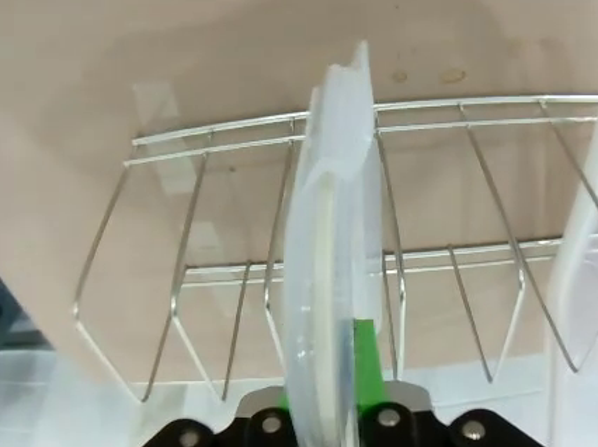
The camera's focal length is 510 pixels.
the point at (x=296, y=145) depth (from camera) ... 229 millimetres.
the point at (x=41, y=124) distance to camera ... 230 millimetres.
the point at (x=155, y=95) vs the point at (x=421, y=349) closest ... The point at (x=155, y=95).
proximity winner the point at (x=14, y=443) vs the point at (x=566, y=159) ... The point at (x=566, y=159).
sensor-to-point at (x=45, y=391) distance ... 1741 millimetres.
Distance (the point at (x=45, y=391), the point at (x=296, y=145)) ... 1930 millimetres.
